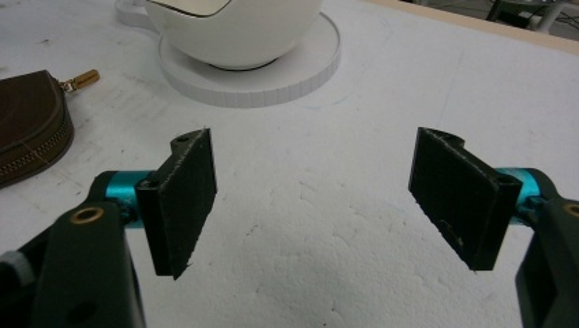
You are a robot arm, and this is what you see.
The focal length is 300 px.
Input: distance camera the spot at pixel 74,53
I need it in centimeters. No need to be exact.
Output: 28
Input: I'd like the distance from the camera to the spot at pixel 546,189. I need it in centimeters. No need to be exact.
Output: 8
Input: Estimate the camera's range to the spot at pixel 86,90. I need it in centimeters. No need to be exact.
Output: 24
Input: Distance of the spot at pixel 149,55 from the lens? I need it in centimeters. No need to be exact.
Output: 28
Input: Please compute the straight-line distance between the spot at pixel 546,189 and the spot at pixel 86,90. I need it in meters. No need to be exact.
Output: 0.30
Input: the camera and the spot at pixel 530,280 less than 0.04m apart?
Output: no
